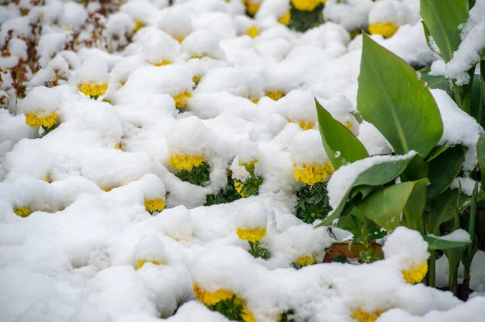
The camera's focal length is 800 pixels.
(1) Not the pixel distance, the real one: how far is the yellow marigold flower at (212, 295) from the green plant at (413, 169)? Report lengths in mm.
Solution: They're about 372 mm apart.
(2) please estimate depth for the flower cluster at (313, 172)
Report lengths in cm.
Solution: Roughly 137.8 cm from the viewpoint.
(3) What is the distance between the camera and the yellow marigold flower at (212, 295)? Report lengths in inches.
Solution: Approximately 46.0 in.
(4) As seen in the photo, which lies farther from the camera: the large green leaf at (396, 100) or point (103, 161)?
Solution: Point (103, 161).
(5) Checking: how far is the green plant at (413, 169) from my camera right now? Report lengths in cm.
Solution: 125.6 cm or so.
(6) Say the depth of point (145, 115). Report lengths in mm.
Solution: It's about 1707 mm away.
